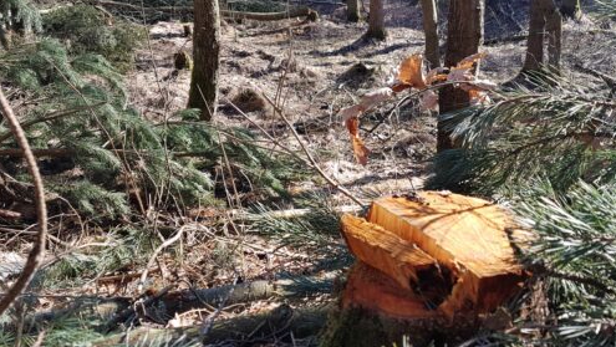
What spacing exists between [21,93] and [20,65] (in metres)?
0.29

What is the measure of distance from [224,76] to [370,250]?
25.0 feet

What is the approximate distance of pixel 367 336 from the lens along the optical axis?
5.76 ft

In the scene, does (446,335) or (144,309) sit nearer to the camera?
(446,335)

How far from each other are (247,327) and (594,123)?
1.31m

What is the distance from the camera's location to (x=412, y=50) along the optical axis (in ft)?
37.5

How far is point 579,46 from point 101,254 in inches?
277

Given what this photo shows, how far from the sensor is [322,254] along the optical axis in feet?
7.88

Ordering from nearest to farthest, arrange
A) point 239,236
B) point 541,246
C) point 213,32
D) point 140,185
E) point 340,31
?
point 541,246
point 239,236
point 140,185
point 213,32
point 340,31

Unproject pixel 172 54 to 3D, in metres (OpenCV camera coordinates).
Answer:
(-1.82, -1.61, 9.92)

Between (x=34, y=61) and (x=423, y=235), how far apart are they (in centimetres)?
429

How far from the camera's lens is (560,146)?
2336 mm

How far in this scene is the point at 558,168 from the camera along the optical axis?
230 cm

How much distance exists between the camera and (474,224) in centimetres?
178

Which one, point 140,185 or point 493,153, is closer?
point 493,153

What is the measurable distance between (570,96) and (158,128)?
11.3 ft

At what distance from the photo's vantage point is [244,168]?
5.14m

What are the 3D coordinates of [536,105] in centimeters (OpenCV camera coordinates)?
(72, -21, 228)

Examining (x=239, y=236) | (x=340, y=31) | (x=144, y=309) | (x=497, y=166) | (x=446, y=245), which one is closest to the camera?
(x=446, y=245)

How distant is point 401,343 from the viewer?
5.63 ft

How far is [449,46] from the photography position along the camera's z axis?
450 cm

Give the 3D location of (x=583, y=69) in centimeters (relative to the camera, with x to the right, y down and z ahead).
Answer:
(102, -39, 270)

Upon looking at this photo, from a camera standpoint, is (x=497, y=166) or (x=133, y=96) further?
(x=133, y=96)
